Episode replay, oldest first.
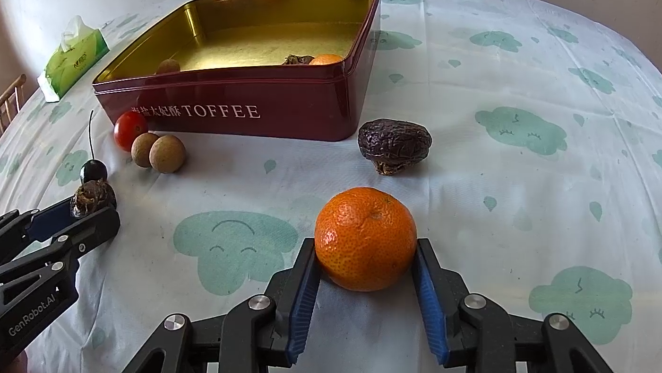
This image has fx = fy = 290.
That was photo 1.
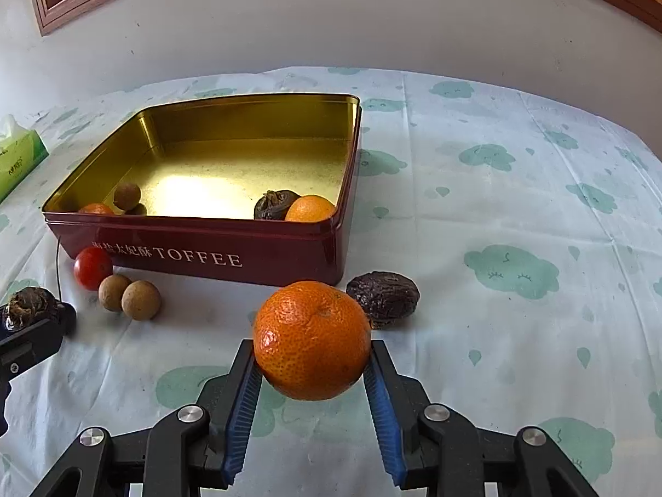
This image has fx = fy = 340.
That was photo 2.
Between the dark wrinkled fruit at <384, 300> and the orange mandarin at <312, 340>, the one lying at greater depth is the dark wrinkled fruit.
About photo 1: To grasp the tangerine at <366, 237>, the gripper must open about 3.9 centimeters.
